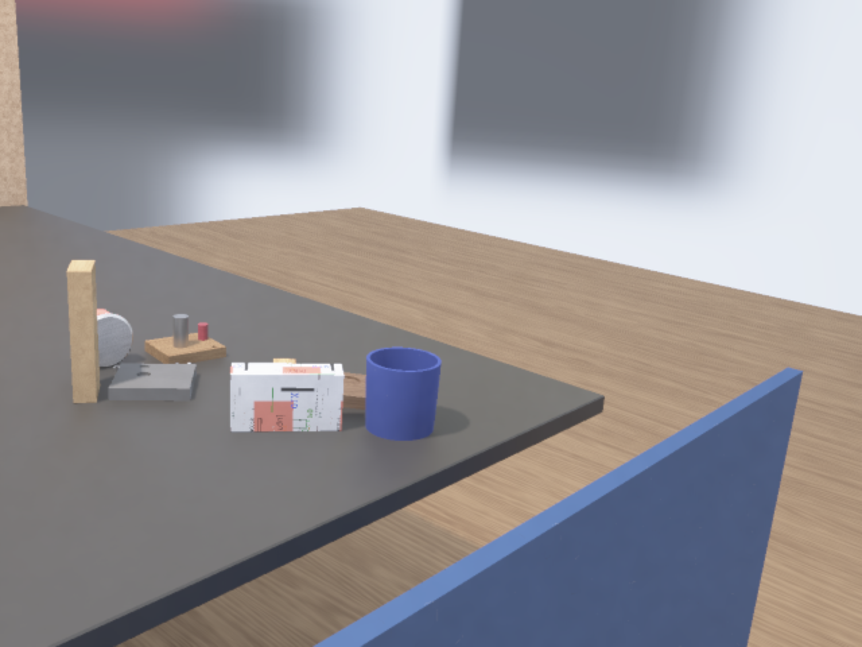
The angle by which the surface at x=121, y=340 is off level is 90 degrees.
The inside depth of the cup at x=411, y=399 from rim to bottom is 3.6 inches.
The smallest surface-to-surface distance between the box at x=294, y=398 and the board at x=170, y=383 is 3.5 inches.
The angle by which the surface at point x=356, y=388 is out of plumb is 85 degrees.
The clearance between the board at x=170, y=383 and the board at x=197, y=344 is 1.5 inches.
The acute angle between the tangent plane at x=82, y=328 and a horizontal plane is 90 degrees.
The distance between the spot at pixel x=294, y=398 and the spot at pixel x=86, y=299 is 11.9 inches.
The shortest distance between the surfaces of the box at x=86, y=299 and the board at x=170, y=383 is 0.6 inches.
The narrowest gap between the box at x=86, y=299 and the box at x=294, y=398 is 7.5 inches.
